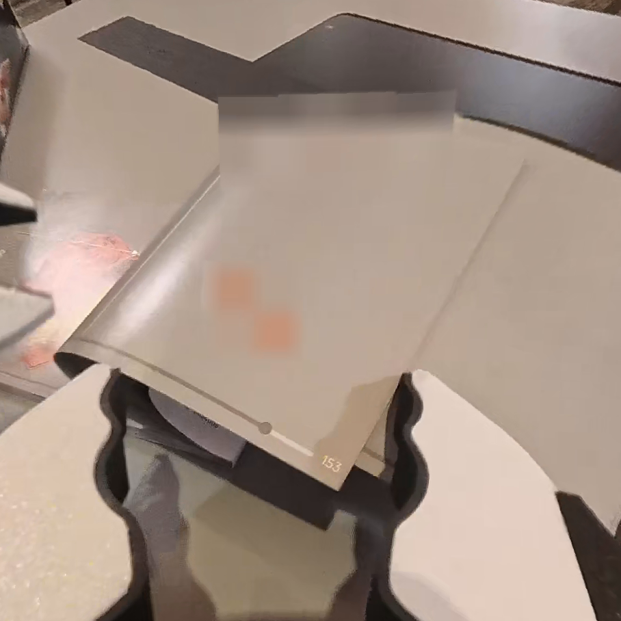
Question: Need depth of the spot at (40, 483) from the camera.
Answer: 8.1 centimeters

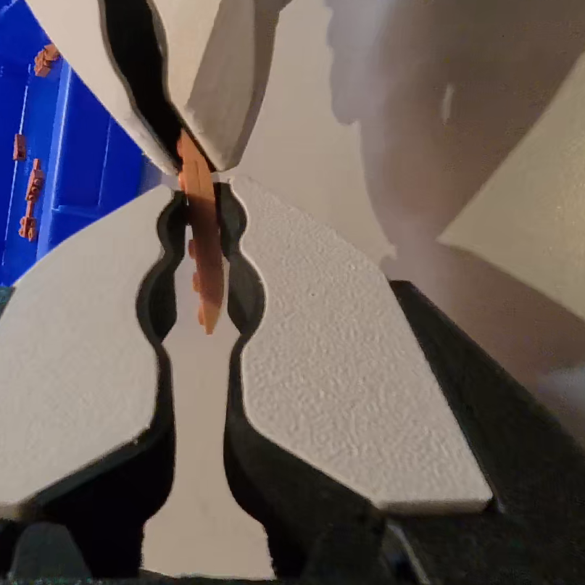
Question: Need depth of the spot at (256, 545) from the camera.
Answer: 21.0 centimeters

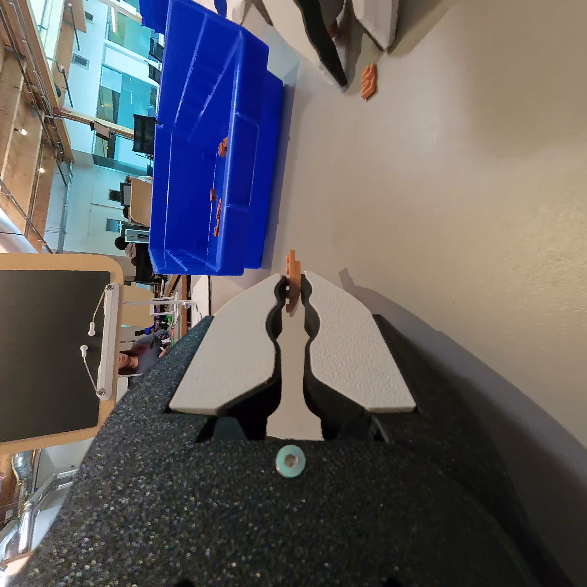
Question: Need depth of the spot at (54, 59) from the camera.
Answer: 474.4 centimeters

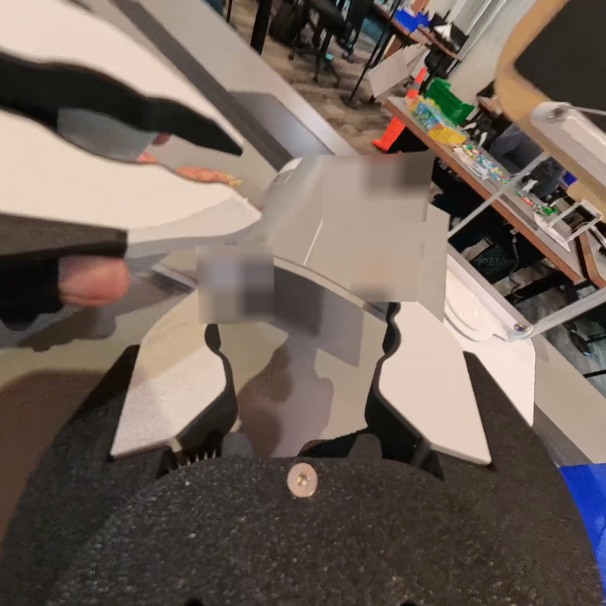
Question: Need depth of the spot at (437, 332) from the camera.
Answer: 9.6 centimeters

